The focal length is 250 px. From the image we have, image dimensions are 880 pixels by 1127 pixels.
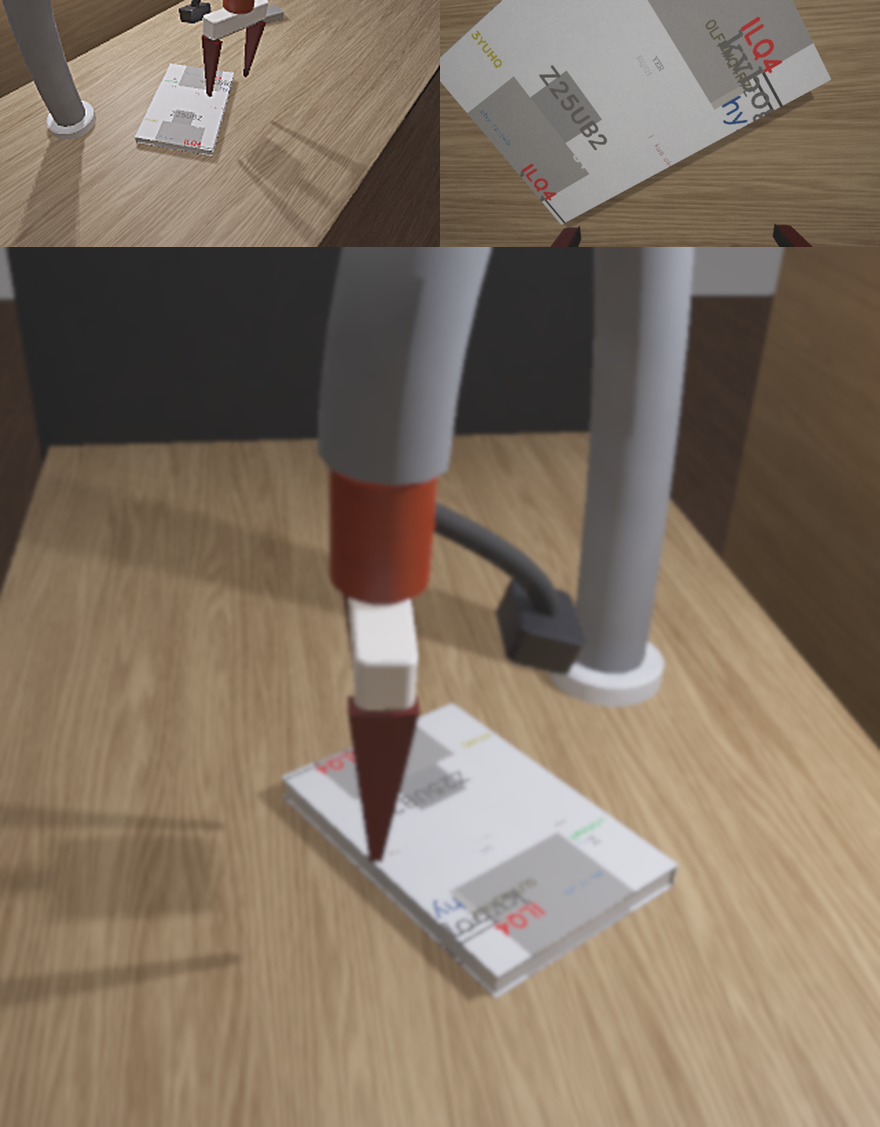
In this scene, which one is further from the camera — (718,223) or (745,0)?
(718,223)

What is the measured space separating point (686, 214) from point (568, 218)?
9.7 cm

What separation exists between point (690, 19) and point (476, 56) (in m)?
0.145

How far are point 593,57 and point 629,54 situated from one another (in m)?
0.024

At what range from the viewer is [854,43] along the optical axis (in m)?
0.156

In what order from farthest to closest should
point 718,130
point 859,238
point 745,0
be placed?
point 859,238, point 718,130, point 745,0

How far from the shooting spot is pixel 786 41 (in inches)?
5.68

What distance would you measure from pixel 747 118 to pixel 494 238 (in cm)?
25.7

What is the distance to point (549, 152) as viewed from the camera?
0.183m

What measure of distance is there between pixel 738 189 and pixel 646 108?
0.326 feet

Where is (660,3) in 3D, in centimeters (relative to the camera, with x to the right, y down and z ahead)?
(0.1, -7.0, 14.5)

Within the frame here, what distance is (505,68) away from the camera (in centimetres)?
16.8

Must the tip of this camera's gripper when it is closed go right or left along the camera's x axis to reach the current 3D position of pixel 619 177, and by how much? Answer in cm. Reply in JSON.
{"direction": "left", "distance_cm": 3.9}

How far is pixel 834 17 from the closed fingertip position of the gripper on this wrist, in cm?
15.8

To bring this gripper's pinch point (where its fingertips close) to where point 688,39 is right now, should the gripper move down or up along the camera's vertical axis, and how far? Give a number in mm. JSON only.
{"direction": "up", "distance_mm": 102}

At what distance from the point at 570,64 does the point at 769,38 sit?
125 millimetres

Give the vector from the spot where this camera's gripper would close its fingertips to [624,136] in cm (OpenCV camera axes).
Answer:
(-3.3, -4.2, 5.5)

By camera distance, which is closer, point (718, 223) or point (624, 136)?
point (624, 136)

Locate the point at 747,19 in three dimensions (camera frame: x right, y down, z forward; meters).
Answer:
(0.050, -0.060, 0.143)

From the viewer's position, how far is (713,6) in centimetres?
14.3

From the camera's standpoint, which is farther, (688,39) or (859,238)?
(859,238)

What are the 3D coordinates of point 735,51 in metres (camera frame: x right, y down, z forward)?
(0.045, -0.043, 0.149)

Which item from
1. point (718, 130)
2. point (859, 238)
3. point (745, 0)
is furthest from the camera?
point (859, 238)

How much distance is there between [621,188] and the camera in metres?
0.186

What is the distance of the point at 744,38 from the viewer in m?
0.146

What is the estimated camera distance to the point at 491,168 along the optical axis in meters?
0.215

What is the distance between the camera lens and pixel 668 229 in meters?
0.214
